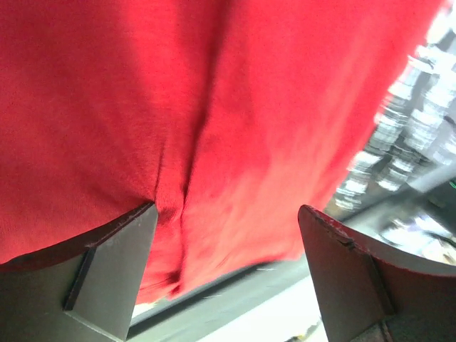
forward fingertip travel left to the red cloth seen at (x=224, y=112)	24mm
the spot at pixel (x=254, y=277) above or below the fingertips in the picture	below
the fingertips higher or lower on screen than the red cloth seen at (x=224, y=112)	lower
